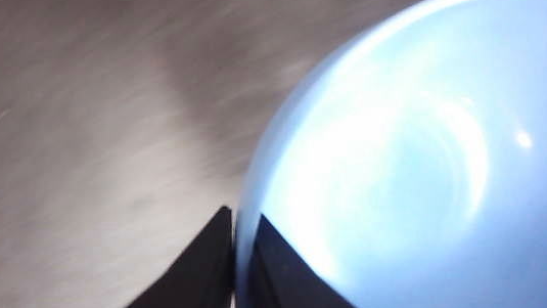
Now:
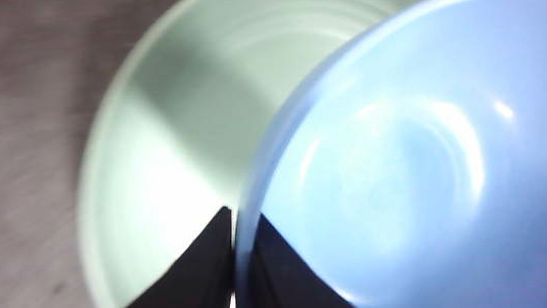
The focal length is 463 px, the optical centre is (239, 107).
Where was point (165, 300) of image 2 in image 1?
on the gripper
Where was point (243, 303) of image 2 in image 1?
on the gripper
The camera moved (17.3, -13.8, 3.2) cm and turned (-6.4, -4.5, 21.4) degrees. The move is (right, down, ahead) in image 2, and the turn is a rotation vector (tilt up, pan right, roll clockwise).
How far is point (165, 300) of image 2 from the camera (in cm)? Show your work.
In image 1: it moves with the camera, so can't triangulate
Estimated depth ≈ 7.8 cm
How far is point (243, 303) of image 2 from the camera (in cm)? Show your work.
In image 1: it moves with the camera, so can't triangulate
Estimated depth ≈ 10.0 cm
